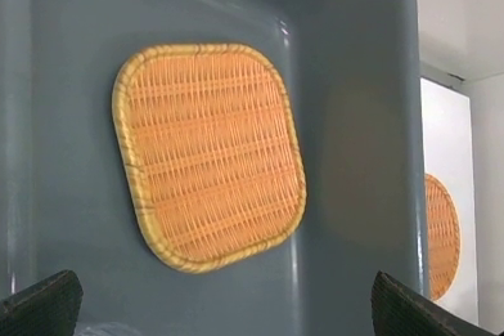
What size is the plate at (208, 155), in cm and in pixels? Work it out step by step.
Physical size ≈ 19.9 cm
Opposite edges: (185, 44), (236, 261)
Size in pixels = √((236 - 185)² + (261 - 44)²) = 223 px
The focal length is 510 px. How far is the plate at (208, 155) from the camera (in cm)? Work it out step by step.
Depth = focal length · physical size / size in pixels = 510 · 19.9 / 223 = 45.5 cm
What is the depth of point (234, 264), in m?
0.493
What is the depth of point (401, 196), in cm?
46.4
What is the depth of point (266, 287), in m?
0.519
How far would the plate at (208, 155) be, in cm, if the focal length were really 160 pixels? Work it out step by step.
Depth = focal length · physical size / size in pixels = 160 · 19.9 / 223 = 14.3 cm
